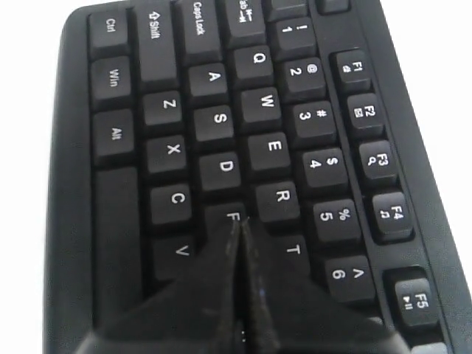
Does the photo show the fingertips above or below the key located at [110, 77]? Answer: below
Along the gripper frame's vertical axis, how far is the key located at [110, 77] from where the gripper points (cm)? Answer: up by 5.4
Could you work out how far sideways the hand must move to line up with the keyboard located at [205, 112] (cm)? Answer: left by 1.3
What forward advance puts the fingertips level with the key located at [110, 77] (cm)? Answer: 4.9
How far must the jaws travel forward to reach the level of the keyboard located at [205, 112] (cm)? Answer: 3.6
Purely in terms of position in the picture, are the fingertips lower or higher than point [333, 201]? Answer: lower
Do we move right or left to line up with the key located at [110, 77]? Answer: left
